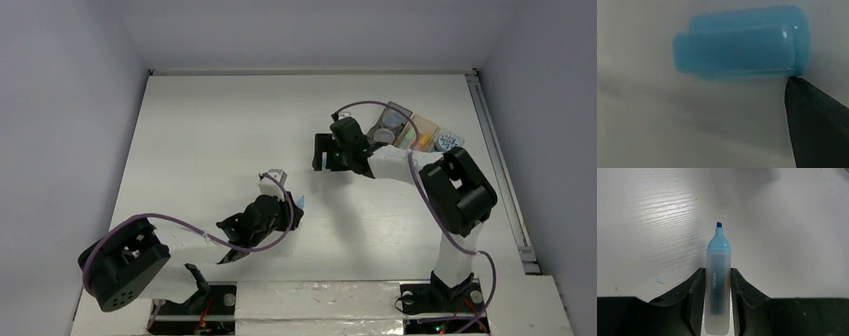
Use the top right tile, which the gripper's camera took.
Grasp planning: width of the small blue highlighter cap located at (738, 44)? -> About 2.4cm.
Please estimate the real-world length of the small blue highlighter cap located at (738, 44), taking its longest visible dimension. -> Roughly 4.8cm at its longest.
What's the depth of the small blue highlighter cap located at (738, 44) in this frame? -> Depth: 13.9cm.
